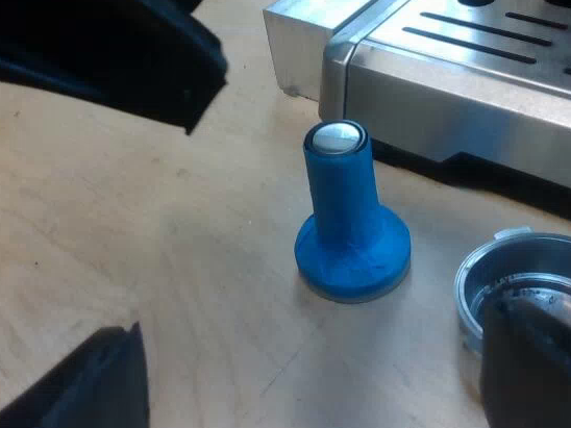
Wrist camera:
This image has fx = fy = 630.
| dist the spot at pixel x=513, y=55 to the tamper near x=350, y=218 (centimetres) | 10.7 |
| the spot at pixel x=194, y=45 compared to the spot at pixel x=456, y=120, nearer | spot at pixel x=194, y=45 |
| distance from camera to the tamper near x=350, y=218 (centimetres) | 24.9 |
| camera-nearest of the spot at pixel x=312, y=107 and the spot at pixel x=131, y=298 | spot at pixel x=131, y=298 |
